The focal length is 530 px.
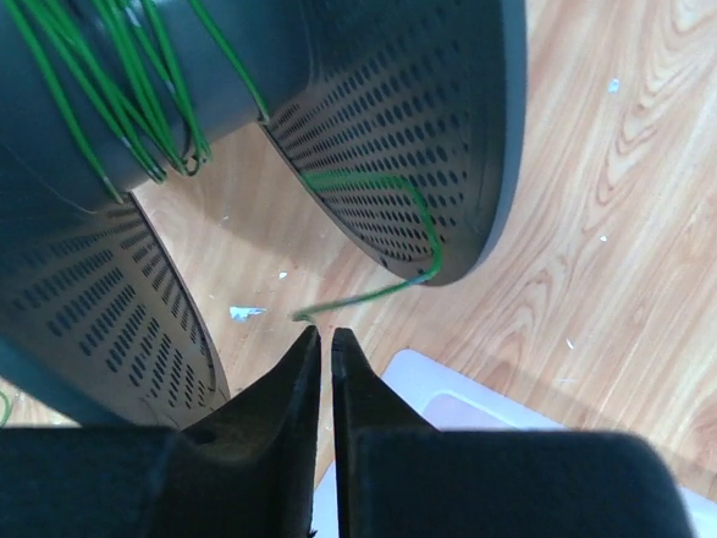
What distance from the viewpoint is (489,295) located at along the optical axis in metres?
0.29

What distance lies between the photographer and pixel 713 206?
1.035 feet

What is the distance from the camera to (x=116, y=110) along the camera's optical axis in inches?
3.85

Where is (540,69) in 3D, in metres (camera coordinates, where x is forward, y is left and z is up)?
(0.276, -0.095, 0.105)

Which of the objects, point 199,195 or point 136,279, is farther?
point 199,195

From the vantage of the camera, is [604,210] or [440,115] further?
[604,210]

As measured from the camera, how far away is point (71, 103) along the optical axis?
3.72 inches

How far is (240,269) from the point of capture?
263mm

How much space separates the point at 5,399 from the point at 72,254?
0.21 meters

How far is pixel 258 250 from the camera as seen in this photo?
263 mm

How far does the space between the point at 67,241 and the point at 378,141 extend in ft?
0.21

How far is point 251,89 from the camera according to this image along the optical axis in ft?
0.37

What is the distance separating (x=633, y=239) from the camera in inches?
12.13

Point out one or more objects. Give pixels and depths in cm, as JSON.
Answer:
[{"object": "perforated flange", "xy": [401, 128], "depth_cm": 9.8}]

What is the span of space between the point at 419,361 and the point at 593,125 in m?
0.16

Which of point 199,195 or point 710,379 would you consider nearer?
point 199,195

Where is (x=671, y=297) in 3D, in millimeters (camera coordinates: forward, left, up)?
(322, -191, -18)

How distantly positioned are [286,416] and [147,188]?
0.631 feet
